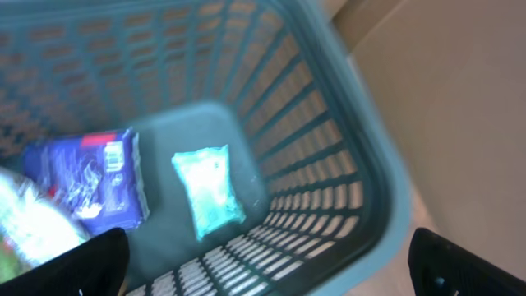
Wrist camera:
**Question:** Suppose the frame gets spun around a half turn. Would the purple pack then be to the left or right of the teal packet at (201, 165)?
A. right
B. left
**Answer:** A

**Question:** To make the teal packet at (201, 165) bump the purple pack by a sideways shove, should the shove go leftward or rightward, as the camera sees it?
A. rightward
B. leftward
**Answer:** B

